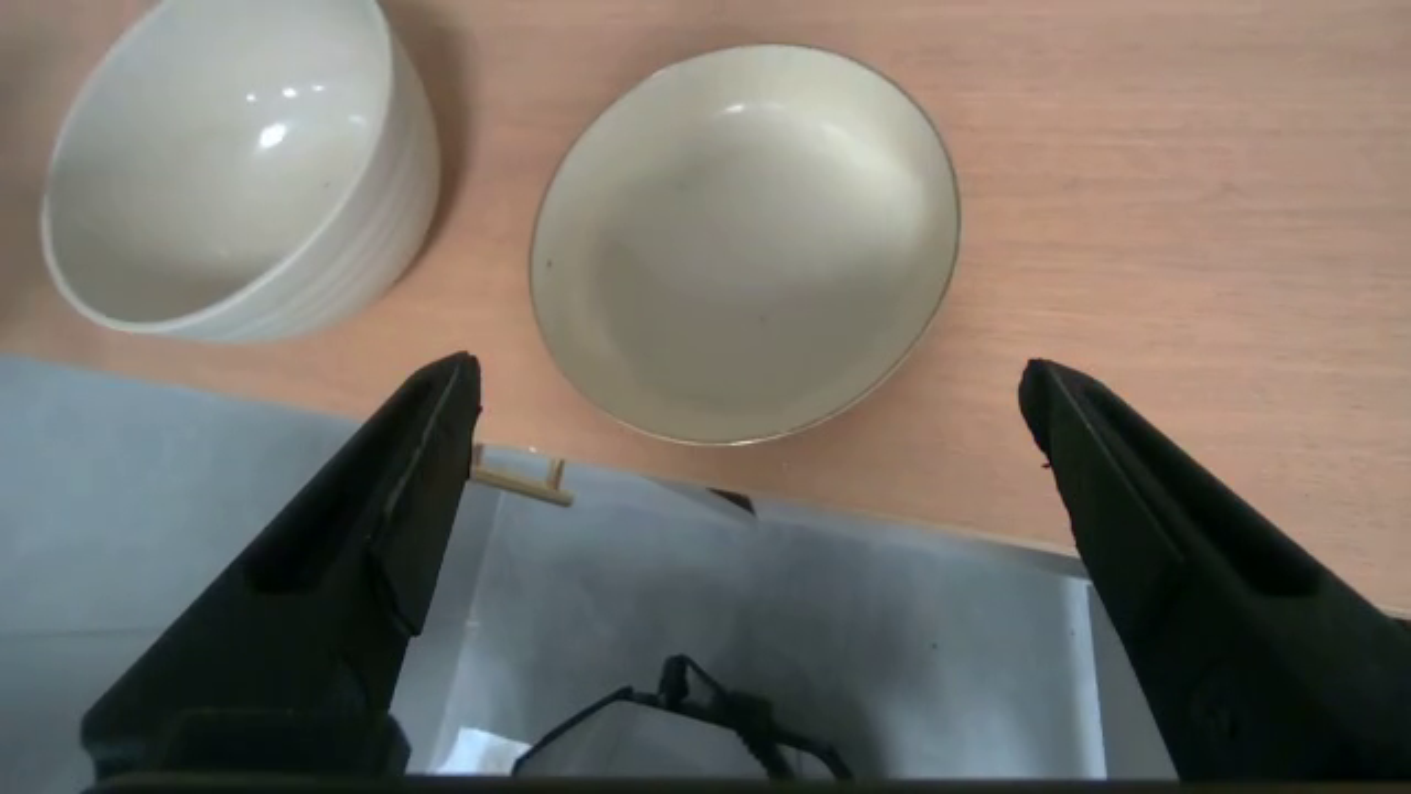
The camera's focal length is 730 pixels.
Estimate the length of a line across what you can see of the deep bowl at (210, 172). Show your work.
Actual size ~ 13.7 cm
Opposite edges: (49, 172), (439, 172)
Size in pixels = 439 - 49 = 390 px
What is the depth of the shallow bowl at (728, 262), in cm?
24.2
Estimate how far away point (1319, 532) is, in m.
0.197
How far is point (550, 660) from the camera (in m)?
1.041
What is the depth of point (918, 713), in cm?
89.7
